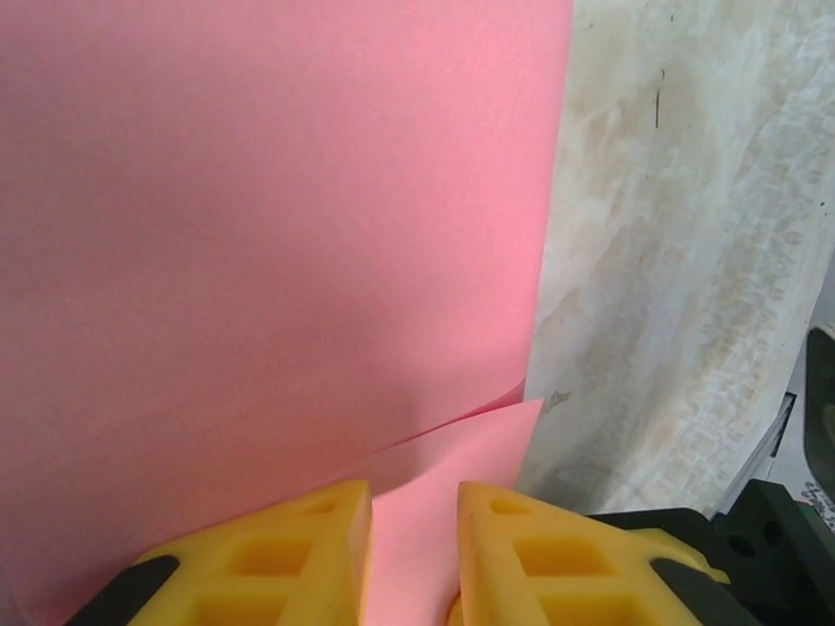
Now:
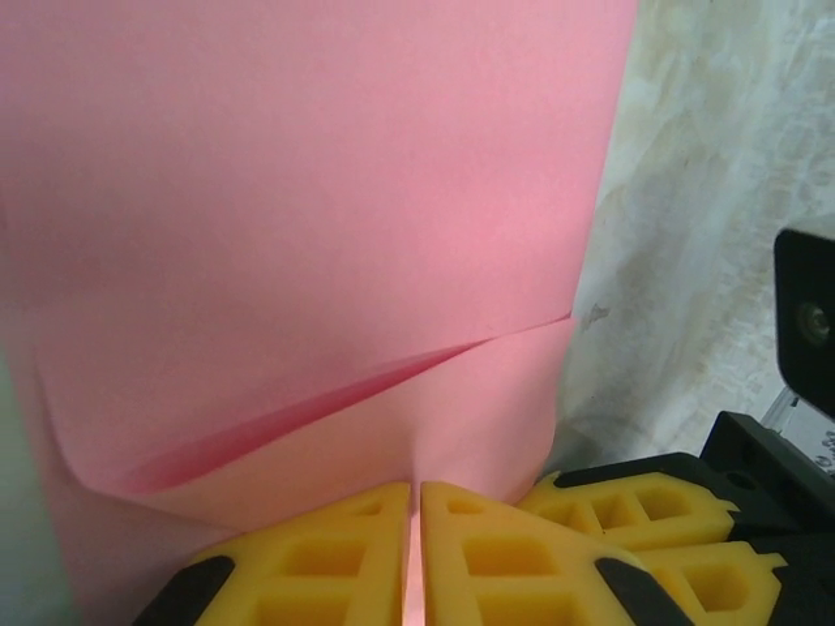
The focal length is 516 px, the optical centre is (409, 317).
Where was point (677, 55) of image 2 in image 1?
[626, 175]
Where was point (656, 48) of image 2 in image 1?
[606, 174]
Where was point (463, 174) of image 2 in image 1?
[425, 304]
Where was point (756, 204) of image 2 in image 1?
[716, 282]
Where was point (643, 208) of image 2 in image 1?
[600, 303]
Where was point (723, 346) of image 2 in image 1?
[692, 409]
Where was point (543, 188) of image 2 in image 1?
[500, 304]
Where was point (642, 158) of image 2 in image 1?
[597, 263]
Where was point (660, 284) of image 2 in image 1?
[621, 365]
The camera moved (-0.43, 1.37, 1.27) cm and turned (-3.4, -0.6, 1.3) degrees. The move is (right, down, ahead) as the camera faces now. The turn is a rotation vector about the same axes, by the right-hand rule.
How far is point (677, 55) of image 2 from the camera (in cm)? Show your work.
In image 1: (626, 175)
Lens distortion: small
Without the rotation = (626, 175) rotated by (3.4, 0.6, -1.3) degrees = (633, 136)
Parallax in y = 136 - 55 = 81 px
Pixels from centre = 136 - 317 = -181 px
Depth = (focal length * move down - pixels from centre * move ahead) / parallax = (516 * 1.37 - (-181) * 1.27) / 81 = (706.92 - (-229.87)) / 81 = 936.79 / 81 = 11.6 cm
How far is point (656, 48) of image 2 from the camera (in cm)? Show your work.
In image 1: (606, 174)
Lens distortion: small
Without the rotation = (606, 174) rotated by (3.4, 0.6, -1.3) degrees = (612, 135)
Parallax in y = 135 - 48 = 87 px
Pixels from centre = 135 - 317 = -182 px
Depth = (focal length * move down - pixels from centre * move ahead) / parallax = (516 * 1.37 - (-182) * 1.27) / 87 = (706.92 - (-231.14)) / 87 = 938.06 / 87 = 10.8 cm
